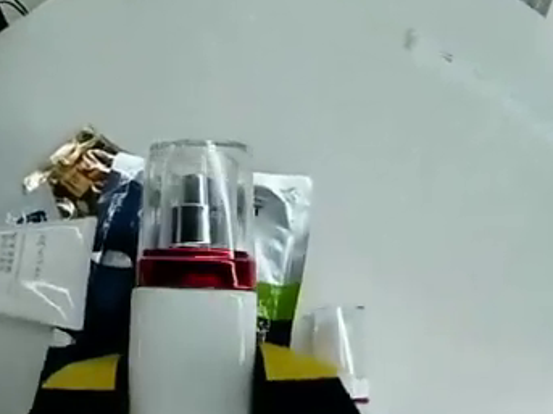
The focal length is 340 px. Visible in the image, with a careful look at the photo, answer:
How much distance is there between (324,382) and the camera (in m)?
0.087

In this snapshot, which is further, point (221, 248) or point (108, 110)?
point (108, 110)

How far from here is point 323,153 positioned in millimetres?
210

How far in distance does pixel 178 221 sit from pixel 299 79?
185mm

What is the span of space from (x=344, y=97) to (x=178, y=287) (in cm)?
19.8

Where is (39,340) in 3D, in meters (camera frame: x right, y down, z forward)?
(-0.115, 0.070, 0.130)

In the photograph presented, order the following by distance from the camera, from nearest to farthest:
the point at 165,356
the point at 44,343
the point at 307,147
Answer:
the point at 165,356 < the point at 44,343 < the point at 307,147

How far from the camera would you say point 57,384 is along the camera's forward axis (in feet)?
0.225

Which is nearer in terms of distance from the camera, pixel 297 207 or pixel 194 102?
pixel 297 207

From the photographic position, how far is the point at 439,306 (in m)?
0.167

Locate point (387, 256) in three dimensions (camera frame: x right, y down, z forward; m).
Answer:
(0.062, 0.027, 0.179)

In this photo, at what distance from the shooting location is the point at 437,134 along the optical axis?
0.767 feet

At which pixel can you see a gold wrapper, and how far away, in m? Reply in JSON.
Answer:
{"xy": [74, 163], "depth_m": 0.184}

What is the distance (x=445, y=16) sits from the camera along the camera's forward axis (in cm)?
35.9

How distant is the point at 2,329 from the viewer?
128 millimetres

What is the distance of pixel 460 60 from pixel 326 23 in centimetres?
15.1

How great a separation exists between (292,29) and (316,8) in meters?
0.061

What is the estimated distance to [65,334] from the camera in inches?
5.26

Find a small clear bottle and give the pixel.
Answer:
(332, 340)

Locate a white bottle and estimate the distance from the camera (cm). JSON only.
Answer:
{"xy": [192, 380], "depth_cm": 8.3}
